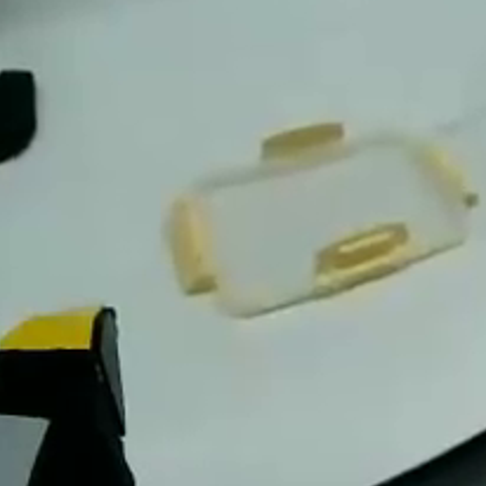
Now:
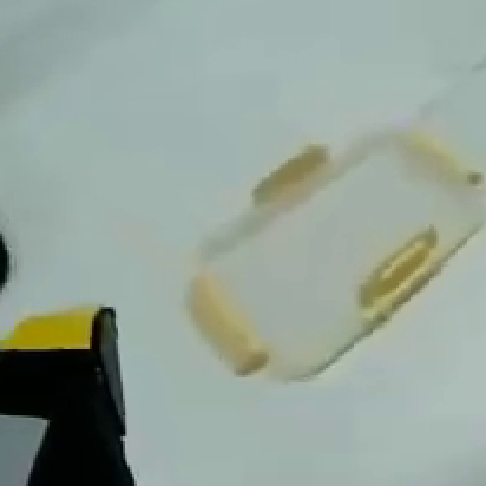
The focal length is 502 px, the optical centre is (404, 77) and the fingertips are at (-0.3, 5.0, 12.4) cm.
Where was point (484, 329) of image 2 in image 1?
[424, 333]
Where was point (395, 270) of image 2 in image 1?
[357, 249]
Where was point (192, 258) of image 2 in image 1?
[187, 186]
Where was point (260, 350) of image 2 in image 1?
[209, 275]
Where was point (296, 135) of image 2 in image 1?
[319, 110]
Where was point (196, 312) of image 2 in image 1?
[171, 229]
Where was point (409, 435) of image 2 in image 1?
[313, 399]
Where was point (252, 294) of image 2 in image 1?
[226, 229]
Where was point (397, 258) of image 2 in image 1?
[362, 239]
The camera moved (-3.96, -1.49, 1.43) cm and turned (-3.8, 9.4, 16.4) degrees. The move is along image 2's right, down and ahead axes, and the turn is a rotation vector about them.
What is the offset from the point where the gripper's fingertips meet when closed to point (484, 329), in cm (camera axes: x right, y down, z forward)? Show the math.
Same point in image 1: (424, 333)
Lens distortion: noticeable, but triangulation still works here
With the camera's turn undone = (424, 333) rotated by (3.8, -9.4, -16.4) degrees = (408, 288)
Shift in x = 408 − 484 = -76 px
Pixels from centre = 408 − 404 = 4 px
Depth = (focal length × move right − pixels from centre × move ahead) ÷ shift = (502 × (-3.96) − 4 × 1.43) ÷ (-76) = (-1987.92 − 5.72) ÷ (-76) = -1993.64 ÷ (-76) = 26.2 cm
Right of the camera ≈ 4.7 cm
Down from the camera ≈ 14.5 cm
Offset = (right, down, depth) − fingertips = (4.7, 14.5, 26.2) − (-0.3, 5.0, 12.4) = (5.0, 9.5, 13.8) cm
Would closing now pinch that exact spot? no
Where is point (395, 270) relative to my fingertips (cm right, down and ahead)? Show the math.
Same point in image 1: (357, 249)
Lens distortion: noticeable, but triangulation still works here
With the camera's turn undone = (357, 249) rotated by (3.8, -9.4, -16.4) degrees = (321, 234)
Shift in x = 321 − 395 = -74 px
Pixels from centre = 321 − 404 = -83 px
Depth = (focal length × move right − pixels from centre × move ahead) ÷ shift = (502 × (-3.96) − (-83) × 1.43) ÷ (-74) = (-1987.92 − (-118.69)) ÷ (-74) = -1869.23 ÷ (-74) = 25.3 cm
Right of the camera ≈ -0.5 cm
Down from the camera ≈ 10.2 cm
Offset = (right, down, depth) − fingertips = (-0.5, 10.2, 25.3) − (-0.3, 5.0, 12.4) = (-0.2, 5.2, 12.9) cm
Would closing now pinch that exact spot? no
